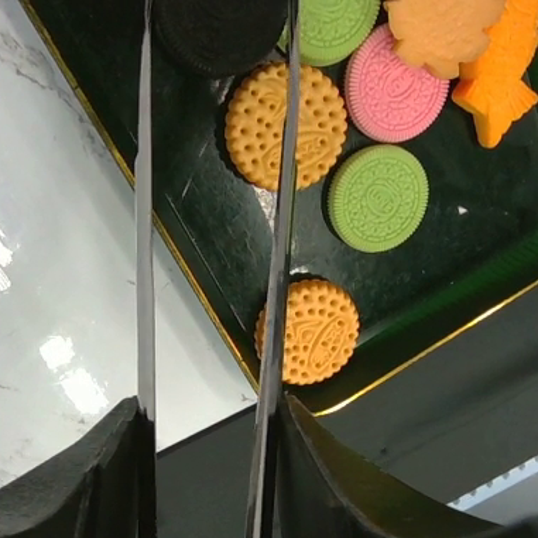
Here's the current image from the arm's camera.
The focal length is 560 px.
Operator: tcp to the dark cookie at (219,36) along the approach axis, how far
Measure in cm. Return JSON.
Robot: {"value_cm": 12.0}
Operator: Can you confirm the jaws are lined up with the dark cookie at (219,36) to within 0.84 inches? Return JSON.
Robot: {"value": false}
